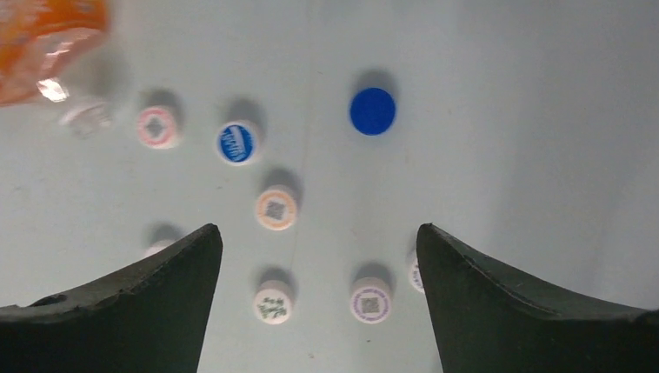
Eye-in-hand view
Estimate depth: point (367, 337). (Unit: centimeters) 27.2 cm
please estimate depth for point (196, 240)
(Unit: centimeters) 12.4 cm
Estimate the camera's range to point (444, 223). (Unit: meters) 0.251 m
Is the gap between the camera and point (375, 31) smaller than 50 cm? yep
